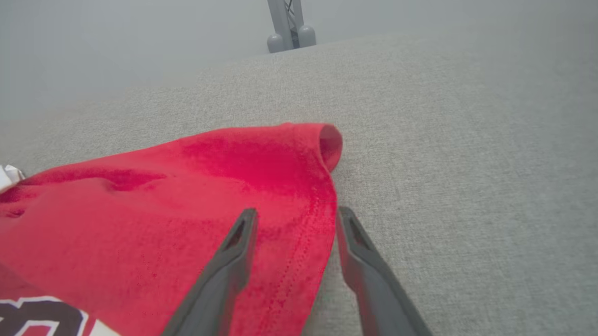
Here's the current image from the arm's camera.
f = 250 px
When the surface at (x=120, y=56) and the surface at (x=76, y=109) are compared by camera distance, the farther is the surface at (x=120, y=56).
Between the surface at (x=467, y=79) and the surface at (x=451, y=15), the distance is 49 cm.
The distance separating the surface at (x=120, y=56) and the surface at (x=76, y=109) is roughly 38 cm.
